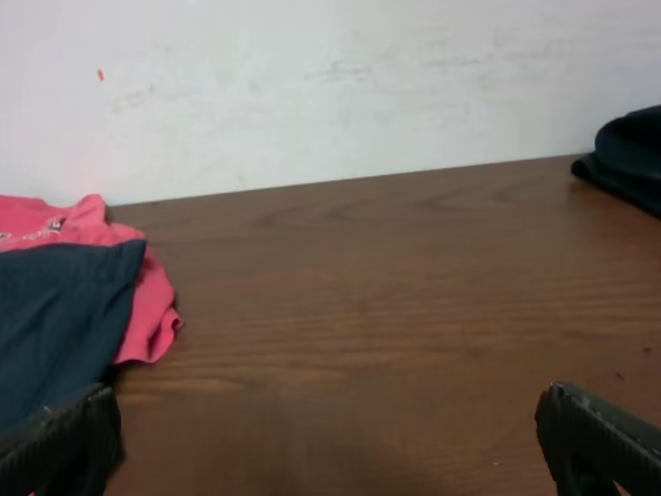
Distance, the point at (181, 277) to the point at (541, 280)?
A: 7.8 inches
B: 23.5 inches
C: 4.5 inches
D: 13.5 inches
Answer: D: 13.5 inches
Distance, the point at (98, 72) to the point at (258, 303)?
A: 61.4 inches
B: 127.9 inches
C: 29.5 inches
D: 14.2 inches
Answer: D: 14.2 inches
Distance, the point at (486, 233) to the point at (446, 185)?
A: 24.0 inches
B: 2.3 inches
C: 5.0 inches
D: 11.0 inches
Answer: C: 5.0 inches
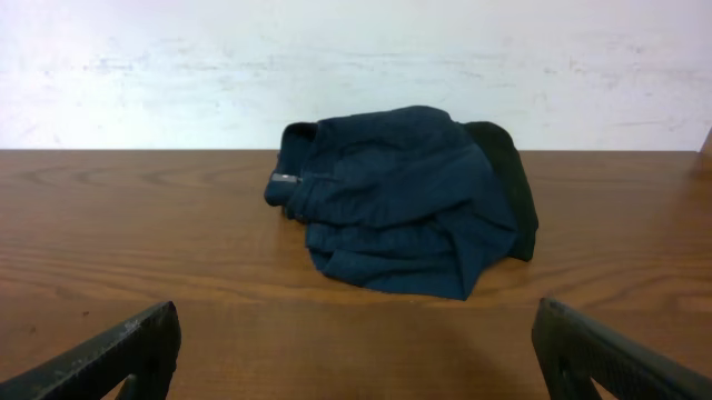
Distance, the point at (177, 140) to the point at (385, 346)?
A: 10.1 inches
B: 21.0 inches
Answer: B: 21.0 inches
Distance, the point at (431, 361) to the point at (397, 333)?
A: 0.6 inches
B: 0.9 inches
C: 1.4 inches
D: 2.0 inches
Answer: C: 1.4 inches
Distance, the point at (336, 98) to the point at (67, 69)?
A: 17.5 inches
B: 37.6 inches
C: 3.8 inches
D: 8.1 inches
Answer: A: 17.5 inches
